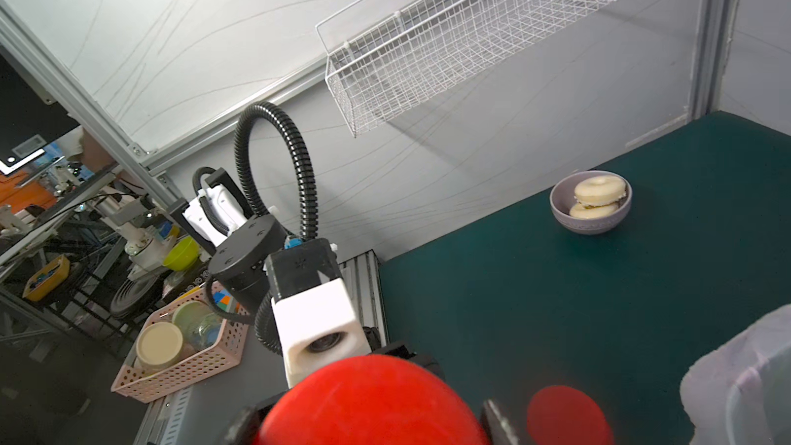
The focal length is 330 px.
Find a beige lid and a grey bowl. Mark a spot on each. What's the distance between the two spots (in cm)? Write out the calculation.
Beige lid: pixel (161, 338), depth ~ 71.4 cm
Grey bowl: pixel (561, 194), depth ~ 60.9 cm
Offset in the image plane ~ 84.6 cm
Depth offset = 71.4 - 60.9 = 10.5 cm
Distance = sqrt(offset in the image plane**2 + depth offset**2) = sqrt(84.6**2 + 10.5**2) = 85.2 cm
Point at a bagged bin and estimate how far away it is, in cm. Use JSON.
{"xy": [755, 387], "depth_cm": 17.4}
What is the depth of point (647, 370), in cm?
41.7
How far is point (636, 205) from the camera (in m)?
0.587
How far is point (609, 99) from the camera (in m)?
0.658
